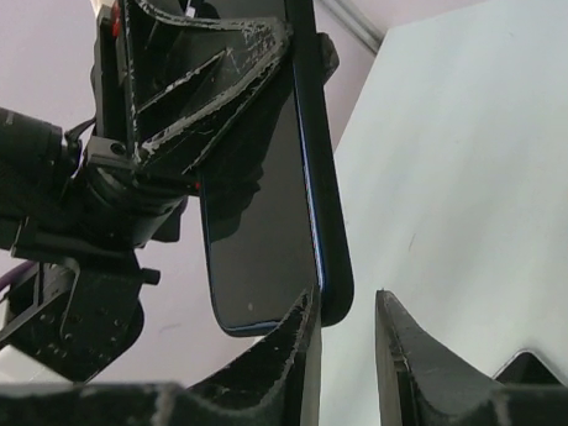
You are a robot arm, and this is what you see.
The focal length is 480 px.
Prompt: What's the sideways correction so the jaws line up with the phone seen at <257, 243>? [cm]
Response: left: 3.4 cm

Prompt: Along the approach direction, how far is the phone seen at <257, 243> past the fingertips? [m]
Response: 0.030 m

